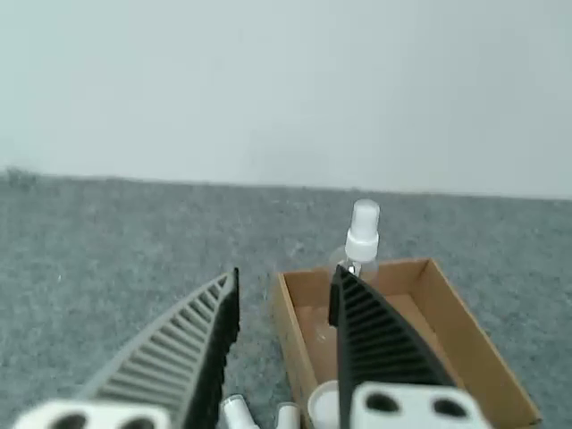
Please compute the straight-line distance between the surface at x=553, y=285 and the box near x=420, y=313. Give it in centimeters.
Roughly 19.5 cm
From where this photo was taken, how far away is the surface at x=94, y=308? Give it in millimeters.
Roughly 415 mm
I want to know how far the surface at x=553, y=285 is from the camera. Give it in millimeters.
Roughly 515 mm
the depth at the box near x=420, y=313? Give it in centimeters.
Roughly 46.3 cm
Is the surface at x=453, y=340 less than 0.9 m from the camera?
Yes
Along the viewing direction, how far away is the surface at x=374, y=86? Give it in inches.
Roughly 21.5 in
